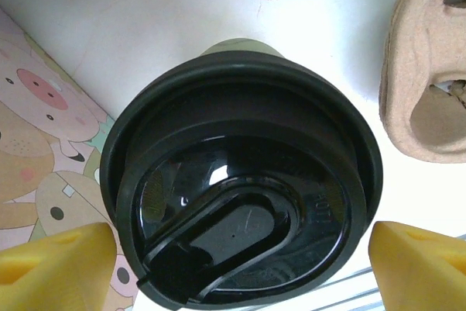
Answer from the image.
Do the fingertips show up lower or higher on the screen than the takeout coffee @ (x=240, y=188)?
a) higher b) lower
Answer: b)
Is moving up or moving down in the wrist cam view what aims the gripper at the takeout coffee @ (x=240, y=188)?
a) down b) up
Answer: b)
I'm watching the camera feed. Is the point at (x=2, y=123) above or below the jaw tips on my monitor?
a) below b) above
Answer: b)
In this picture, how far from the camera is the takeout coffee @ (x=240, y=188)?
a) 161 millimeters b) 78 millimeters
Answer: b)
